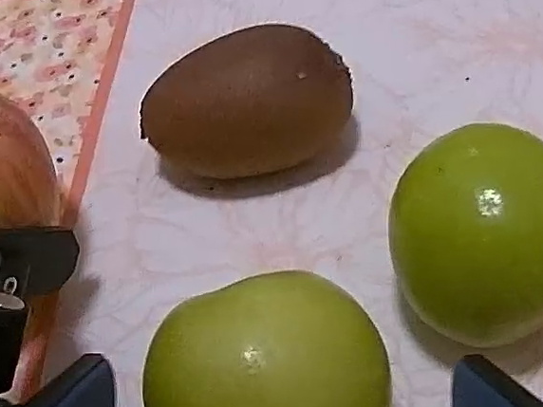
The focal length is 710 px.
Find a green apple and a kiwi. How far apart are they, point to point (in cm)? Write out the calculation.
Green apple: pixel (265, 379), depth ≈ 11.6 cm
Kiwi: pixel (254, 101), depth ≈ 20.8 cm
Gap in the image plane ≈ 5.9 cm
Depth gap = 20.8 - 11.6 = 9.2 cm
Straight-line distance = √(gap in the image plane² + depth gap²) = √(5.9² + 9.2²) = 10.9 cm
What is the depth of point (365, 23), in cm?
26.9
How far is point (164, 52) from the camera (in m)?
0.27
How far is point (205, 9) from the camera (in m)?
0.29
